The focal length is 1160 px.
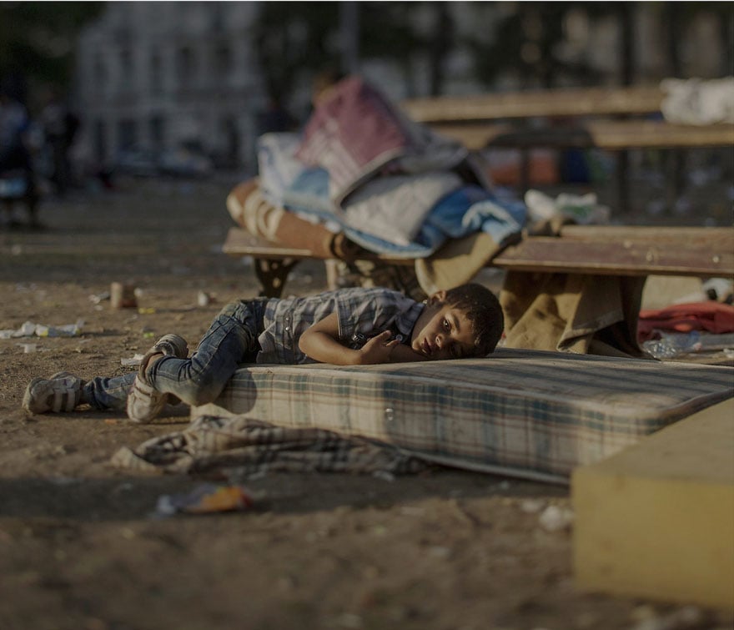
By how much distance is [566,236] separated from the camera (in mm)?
6746

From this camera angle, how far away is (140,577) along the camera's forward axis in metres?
3.08

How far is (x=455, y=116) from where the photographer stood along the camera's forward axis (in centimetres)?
1277

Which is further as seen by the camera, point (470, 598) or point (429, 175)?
point (429, 175)

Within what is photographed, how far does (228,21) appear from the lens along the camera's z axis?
6003cm

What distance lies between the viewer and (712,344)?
640cm

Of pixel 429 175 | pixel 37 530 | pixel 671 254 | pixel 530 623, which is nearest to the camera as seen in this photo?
pixel 530 623

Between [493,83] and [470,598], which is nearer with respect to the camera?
[470,598]

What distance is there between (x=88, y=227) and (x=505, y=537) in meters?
13.2

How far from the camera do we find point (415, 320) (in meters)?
4.82

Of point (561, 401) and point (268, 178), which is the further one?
point (268, 178)

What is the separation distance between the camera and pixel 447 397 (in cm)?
414

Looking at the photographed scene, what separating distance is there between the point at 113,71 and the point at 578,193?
4792 centimetres

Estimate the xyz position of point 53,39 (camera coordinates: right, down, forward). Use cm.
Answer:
(-1082, -951, 4006)

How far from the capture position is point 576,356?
5.00 metres

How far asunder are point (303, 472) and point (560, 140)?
8682 millimetres

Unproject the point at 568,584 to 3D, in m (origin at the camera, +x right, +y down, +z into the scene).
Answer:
(0.53, 0.71, 3.08)

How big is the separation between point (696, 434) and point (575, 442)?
1.49 feet

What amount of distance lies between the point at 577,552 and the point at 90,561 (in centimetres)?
132

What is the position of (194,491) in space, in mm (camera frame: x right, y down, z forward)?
(-557, 569, 3748)

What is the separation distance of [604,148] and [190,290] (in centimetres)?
507

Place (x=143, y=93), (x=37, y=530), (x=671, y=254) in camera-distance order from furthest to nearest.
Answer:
(x=143, y=93) → (x=671, y=254) → (x=37, y=530)

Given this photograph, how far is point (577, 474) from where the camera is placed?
10.3ft
